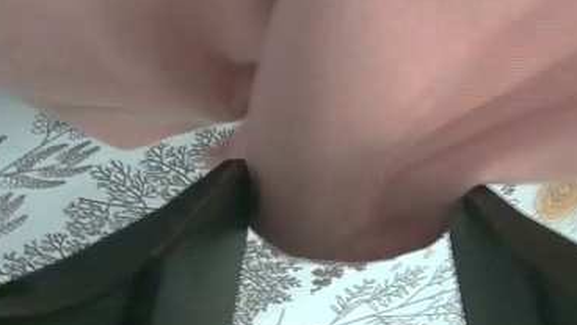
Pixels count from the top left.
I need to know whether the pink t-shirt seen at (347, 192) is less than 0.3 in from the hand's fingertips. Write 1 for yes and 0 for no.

0

